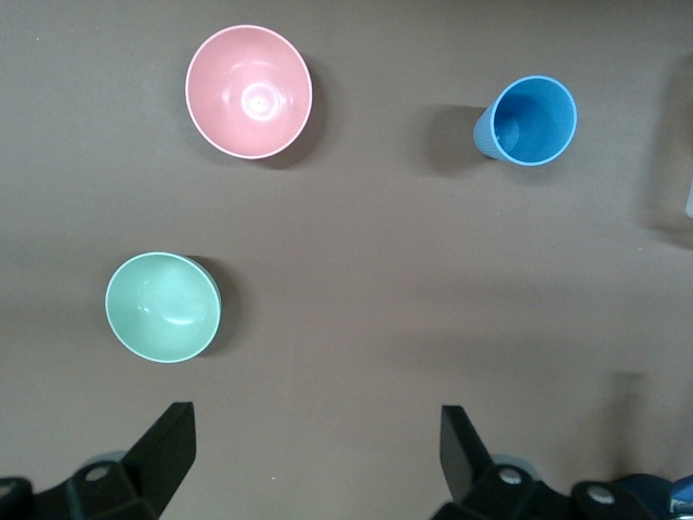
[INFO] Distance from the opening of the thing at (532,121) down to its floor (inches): 4.2
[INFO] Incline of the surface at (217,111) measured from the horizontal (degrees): 46
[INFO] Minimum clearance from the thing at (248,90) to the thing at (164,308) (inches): 5.4
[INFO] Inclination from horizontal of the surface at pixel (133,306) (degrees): 59
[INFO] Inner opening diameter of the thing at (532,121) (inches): 2.9
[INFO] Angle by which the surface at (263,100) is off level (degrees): 3
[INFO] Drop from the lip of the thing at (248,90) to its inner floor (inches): 1.6
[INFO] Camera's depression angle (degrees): 80
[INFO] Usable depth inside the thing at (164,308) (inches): 1.8
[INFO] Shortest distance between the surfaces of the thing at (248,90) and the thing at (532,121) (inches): 6.9
